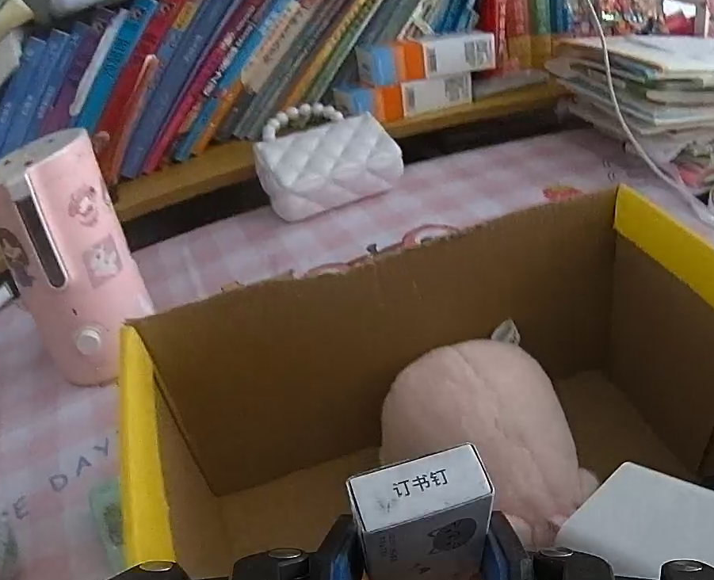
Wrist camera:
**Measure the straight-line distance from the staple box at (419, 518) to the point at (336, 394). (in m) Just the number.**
0.172

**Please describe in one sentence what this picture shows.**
A gripper holds a small box labelled with Chinese characters above an open cardboard box containing a pink plush object, on a table with a pink checked cloth and a row of books behind it.

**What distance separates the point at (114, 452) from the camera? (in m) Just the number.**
0.336

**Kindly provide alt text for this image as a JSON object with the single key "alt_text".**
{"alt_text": "A gripper holding a small box over an open cardboard carton on a pink checked tablecloth, with books and a white quilted handbag in the background."}

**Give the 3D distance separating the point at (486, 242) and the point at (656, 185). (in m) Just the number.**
0.356

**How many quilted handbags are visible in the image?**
One handbag.

